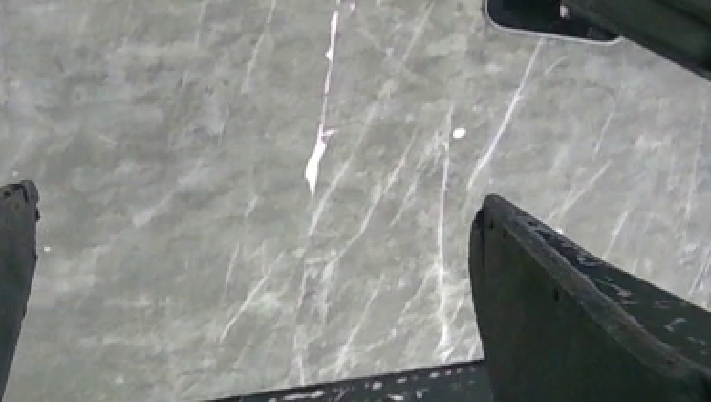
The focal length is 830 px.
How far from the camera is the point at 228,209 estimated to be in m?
0.38

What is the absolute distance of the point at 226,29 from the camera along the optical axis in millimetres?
350

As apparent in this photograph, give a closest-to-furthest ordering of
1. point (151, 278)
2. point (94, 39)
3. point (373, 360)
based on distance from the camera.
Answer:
point (94, 39), point (151, 278), point (373, 360)

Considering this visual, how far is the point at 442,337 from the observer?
476 millimetres

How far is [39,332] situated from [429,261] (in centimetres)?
20.4

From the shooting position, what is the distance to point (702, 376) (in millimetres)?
76

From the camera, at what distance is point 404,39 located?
1.317 ft

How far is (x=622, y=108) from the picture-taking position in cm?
50.0

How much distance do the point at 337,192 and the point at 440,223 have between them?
0.07 m

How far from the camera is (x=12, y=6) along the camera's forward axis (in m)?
0.30

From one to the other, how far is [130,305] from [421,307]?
0.541ft

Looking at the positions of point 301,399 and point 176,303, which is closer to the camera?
point 176,303

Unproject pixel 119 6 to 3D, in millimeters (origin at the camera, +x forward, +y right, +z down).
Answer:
(322, -96, -78)

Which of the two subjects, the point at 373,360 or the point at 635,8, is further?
the point at 373,360

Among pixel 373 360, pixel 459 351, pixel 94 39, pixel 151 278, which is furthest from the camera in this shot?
pixel 459 351

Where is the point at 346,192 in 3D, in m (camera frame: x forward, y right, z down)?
(0.410, -0.005, -0.005)

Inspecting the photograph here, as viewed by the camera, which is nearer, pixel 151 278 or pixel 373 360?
pixel 151 278

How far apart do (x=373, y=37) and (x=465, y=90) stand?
66mm

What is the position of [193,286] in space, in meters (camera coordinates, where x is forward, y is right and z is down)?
(0.380, -0.075, 0.038)

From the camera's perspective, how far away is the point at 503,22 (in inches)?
16.71

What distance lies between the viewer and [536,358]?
114 mm

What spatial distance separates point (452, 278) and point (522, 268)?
0.35 m

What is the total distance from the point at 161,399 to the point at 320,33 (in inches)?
7.27
